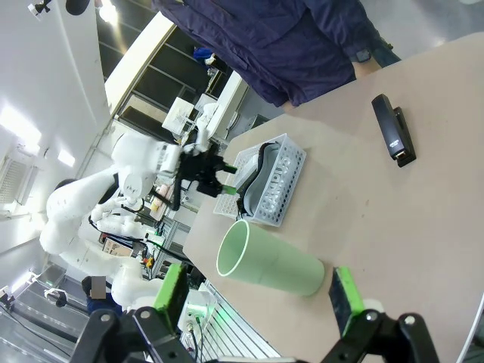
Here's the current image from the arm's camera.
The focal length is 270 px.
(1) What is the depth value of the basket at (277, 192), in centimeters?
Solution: It's 60.4 cm away.
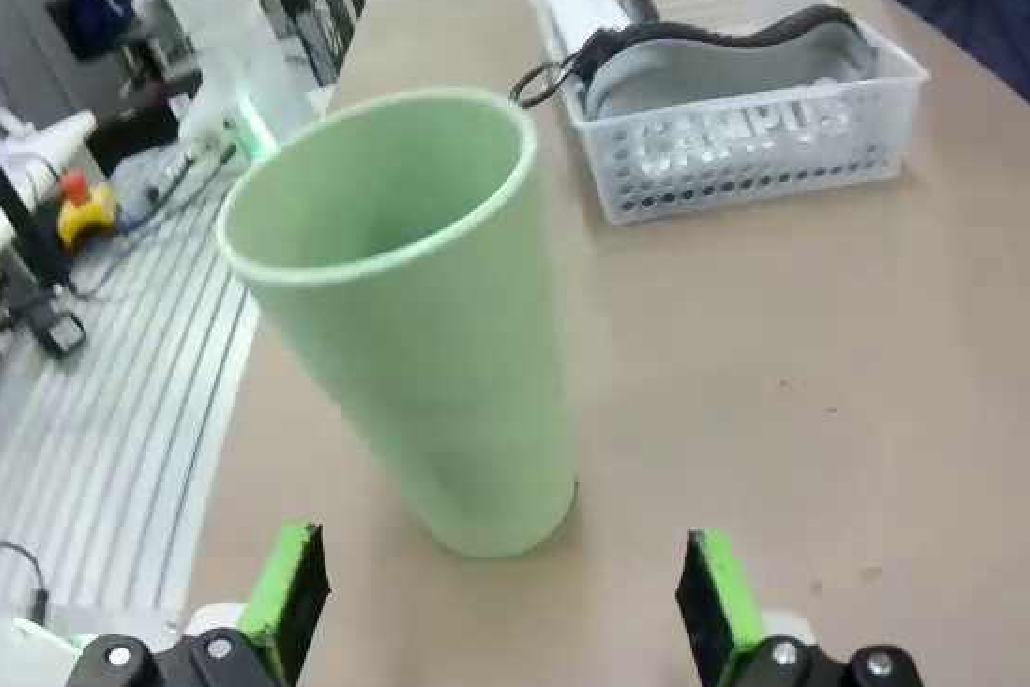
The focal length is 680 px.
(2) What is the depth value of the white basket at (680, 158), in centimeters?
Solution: It's 34.7 cm away.
